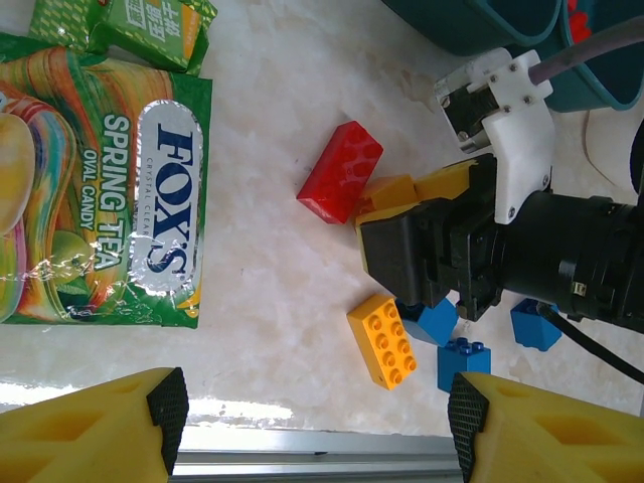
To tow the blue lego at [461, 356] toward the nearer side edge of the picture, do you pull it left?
No.
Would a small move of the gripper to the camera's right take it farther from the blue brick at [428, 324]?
No.
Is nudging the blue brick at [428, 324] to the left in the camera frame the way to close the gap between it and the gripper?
Yes.
